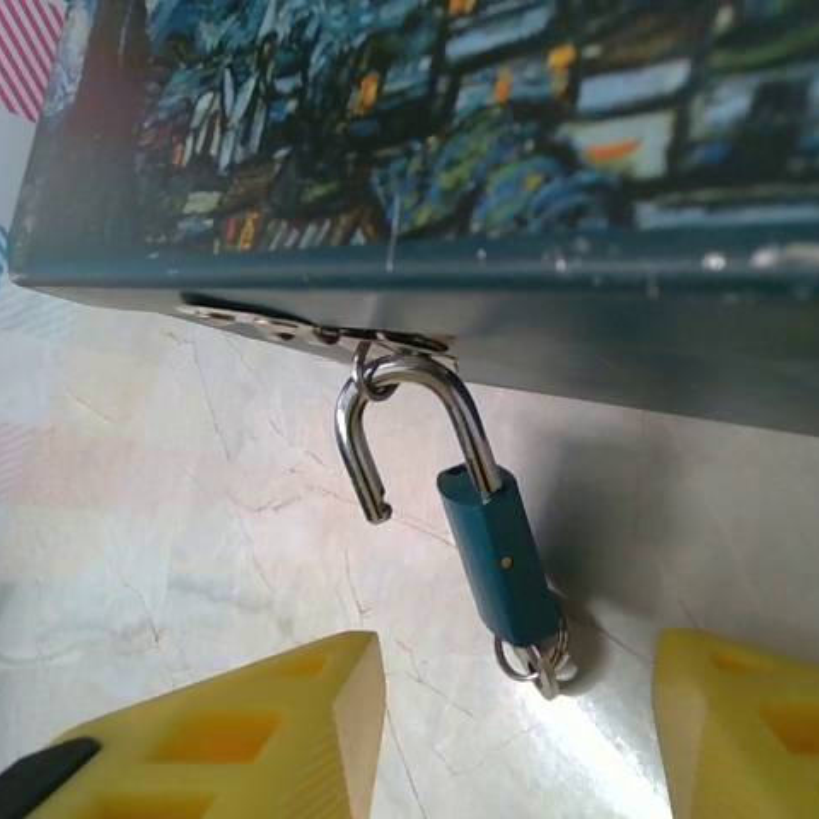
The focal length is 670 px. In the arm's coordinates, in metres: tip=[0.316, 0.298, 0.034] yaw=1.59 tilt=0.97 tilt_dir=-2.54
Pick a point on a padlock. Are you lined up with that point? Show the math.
Padlock: pixel (497, 555)
Spot straight below the gripper: (608, 656)
Offset right in the picture ~ -0.002 m
Offset up in the picture ~ 0.015 m
Picture right, in the arm's axes = (cos(yaw), sin(yaw)) = (cos(1.59), sin(1.59)) = (-0.019, 1.000)
Picture up, in the arm's axes = (-sin(yaw), cos(yaw)) = (-1.000, -0.019)
Move = offset right * picture right + offset up * picture up = -0.002 * (-0.019, 1.000) + 0.015 * (-1.000, -0.019) = (-0.015, -0.002) m
New position = tip + move = (0.316, 0.298) + (-0.015, -0.002) = (0.301, 0.296) m
Distance to move = sqrt((-0.015)**2 + (-0.002)**2) = 0.015 m
Lined up (within 0.02 m)? 0.015 < 0.02, so yes
